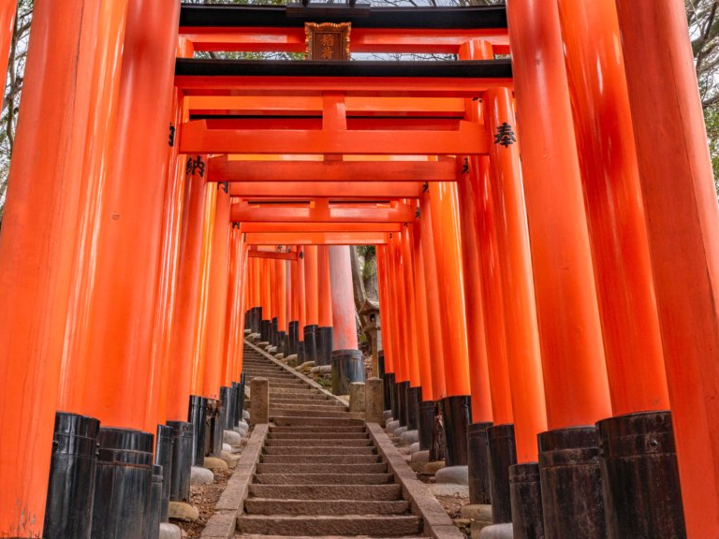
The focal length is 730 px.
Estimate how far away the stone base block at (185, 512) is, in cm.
810.9
